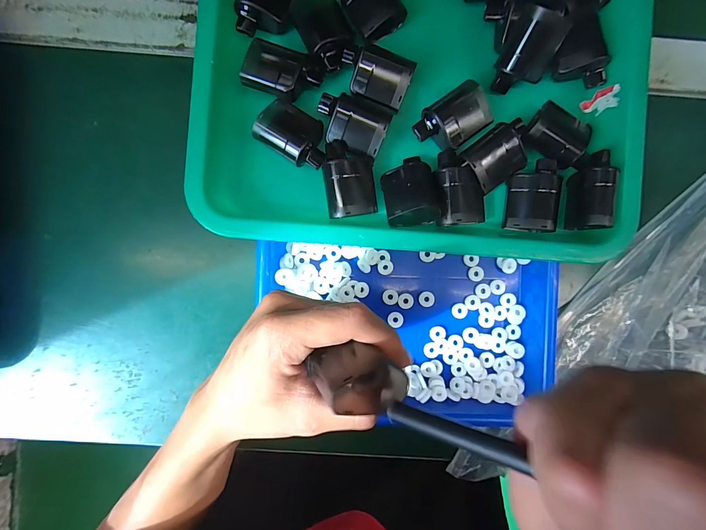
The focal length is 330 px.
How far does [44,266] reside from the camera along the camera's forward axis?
0.30 meters

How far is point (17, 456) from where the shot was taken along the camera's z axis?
1025 mm

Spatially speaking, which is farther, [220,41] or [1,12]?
[1,12]

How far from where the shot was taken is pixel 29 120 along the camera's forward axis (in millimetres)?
293

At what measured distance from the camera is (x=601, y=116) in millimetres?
263

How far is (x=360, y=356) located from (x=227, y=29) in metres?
0.26

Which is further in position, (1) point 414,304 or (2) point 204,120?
(1) point 414,304

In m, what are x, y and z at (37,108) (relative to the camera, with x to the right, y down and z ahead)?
(-0.277, -0.138, 0.294)

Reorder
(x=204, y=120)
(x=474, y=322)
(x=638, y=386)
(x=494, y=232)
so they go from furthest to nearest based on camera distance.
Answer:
(x=474, y=322) → (x=494, y=232) → (x=204, y=120) → (x=638, y=386)

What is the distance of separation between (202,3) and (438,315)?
0.30 meters

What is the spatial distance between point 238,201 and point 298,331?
13.9 cm

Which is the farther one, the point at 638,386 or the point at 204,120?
the point at 204,120

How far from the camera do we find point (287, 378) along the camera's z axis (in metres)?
0.17

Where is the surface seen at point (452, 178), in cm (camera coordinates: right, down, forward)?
(7.5, -6.5, 25.2)

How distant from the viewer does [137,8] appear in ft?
0.98

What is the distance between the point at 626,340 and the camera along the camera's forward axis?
28.9 cm

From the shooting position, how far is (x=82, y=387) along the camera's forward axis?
0.29 metres

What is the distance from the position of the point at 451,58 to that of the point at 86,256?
35.9cm

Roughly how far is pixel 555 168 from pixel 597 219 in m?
0.05

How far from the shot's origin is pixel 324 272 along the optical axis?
0.946 feet

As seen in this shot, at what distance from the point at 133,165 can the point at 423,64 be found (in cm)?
26.6

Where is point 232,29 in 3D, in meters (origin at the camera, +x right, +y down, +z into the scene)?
(-0.092, -0.179, 0.255)

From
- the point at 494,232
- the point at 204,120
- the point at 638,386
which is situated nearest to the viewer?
the point at 638,386
